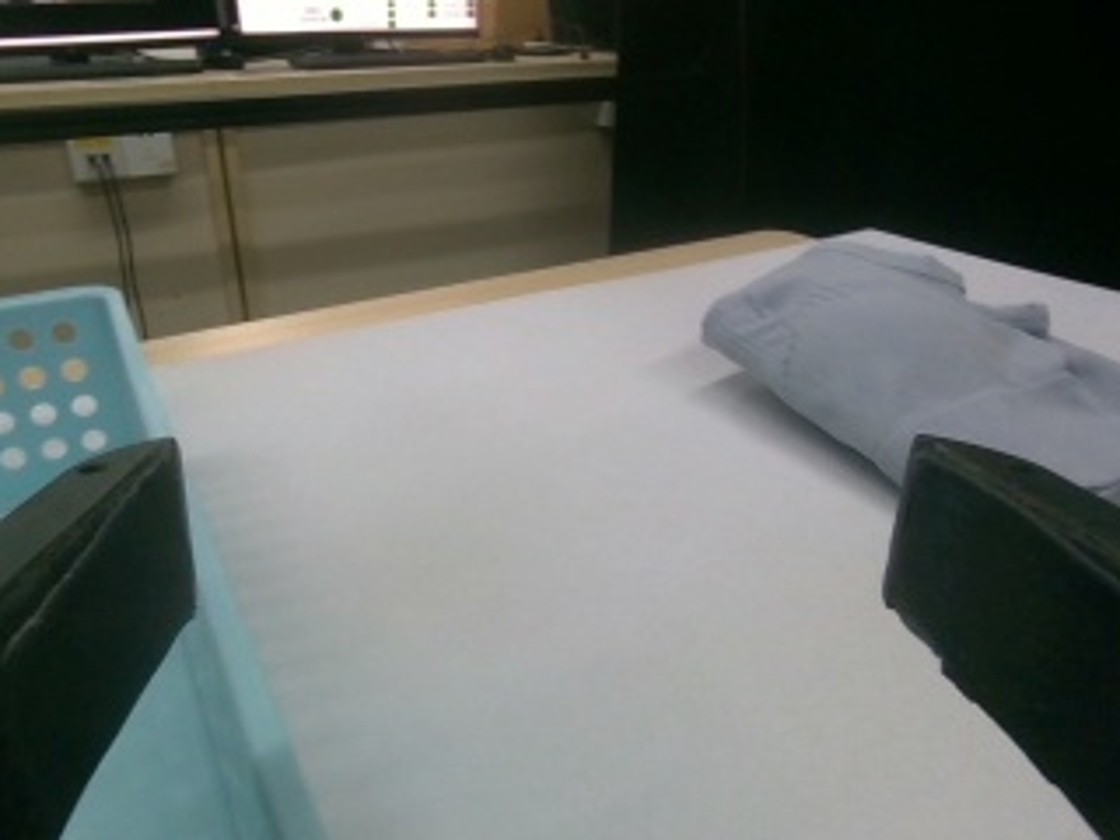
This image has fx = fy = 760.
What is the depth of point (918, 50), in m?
1.130
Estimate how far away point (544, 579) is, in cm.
26.8
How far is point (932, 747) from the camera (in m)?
0.205
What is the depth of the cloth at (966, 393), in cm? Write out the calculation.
Actual span ~ 16.4 cm
Opposite edges: (781, 271), (1111, 488)
Span in the image = sqrt((1111 - 781)**2 + (488 - 271)**2) = 395 px
Depth = focal length * actual span / span in the image = 760 * 16.4 / 395 = 31.6 cm
